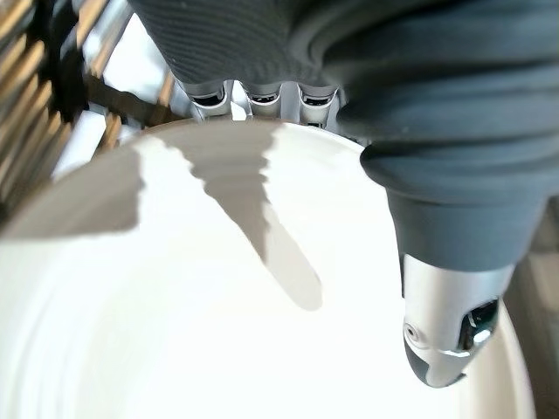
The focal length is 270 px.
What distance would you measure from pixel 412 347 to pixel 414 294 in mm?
25

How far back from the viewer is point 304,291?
0.490 ft

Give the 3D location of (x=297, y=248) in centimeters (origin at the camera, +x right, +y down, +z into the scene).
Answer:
(0.6, 1.3, 15.1)

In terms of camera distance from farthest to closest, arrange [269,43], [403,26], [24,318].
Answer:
[24,318] > [269,43] > [403,26]

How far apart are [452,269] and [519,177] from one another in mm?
25

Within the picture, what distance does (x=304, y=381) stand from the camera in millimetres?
139

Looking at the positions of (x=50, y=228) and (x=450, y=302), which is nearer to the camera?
(x=450, y=302)

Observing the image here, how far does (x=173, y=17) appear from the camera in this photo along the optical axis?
0.220 ft

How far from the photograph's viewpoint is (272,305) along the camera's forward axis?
0.485 ft

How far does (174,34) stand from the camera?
7.4 centimetres

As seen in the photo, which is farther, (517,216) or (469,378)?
(469,378)

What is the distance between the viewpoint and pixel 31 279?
0.363ft

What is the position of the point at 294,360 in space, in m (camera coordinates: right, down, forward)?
(0.004, 0.070, 0.142)

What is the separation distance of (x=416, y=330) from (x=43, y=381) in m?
0.150

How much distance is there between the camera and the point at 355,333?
147 mm

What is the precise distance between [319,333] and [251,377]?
40 mm

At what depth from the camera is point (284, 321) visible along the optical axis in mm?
147

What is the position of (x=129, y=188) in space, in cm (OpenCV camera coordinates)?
(-7.3, -1.8, 12.7)

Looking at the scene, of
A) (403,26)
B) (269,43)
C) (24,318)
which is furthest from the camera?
(24,318)

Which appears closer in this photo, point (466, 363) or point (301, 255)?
point (466, 363)

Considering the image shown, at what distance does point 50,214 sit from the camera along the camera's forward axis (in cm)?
11.1

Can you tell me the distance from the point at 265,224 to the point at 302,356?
7.2 centimetres

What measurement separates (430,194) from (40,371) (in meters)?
0.161
